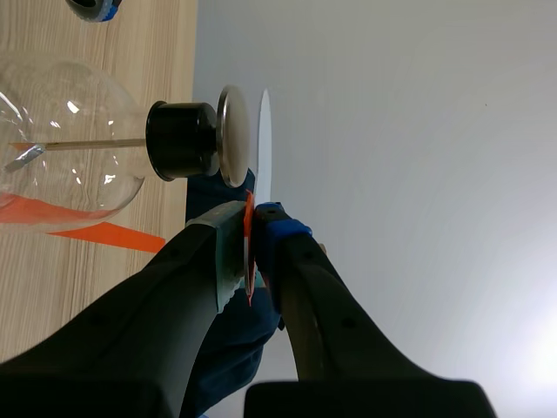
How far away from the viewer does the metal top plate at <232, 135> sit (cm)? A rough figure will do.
15cm
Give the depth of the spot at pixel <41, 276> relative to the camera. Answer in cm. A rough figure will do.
23cm
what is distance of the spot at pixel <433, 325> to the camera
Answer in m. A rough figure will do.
1.27m
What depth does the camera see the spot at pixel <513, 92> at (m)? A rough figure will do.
0.81m
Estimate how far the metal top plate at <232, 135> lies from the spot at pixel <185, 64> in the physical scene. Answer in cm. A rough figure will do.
42cm
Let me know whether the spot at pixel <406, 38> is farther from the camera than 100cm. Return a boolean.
false
